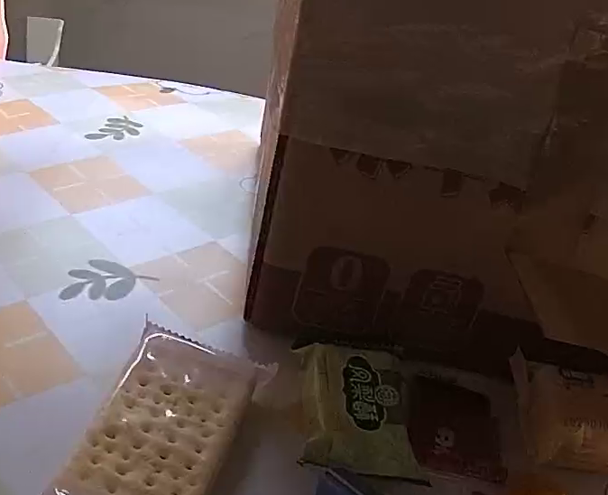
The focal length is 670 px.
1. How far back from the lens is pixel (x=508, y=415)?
29.6 cm
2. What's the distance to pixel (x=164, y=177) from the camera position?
40.5 cm
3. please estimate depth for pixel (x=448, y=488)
25.4 cm
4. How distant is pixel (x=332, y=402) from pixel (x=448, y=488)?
6.0 cm
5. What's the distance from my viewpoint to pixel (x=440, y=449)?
26.7 cm
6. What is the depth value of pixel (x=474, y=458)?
26.8 cm
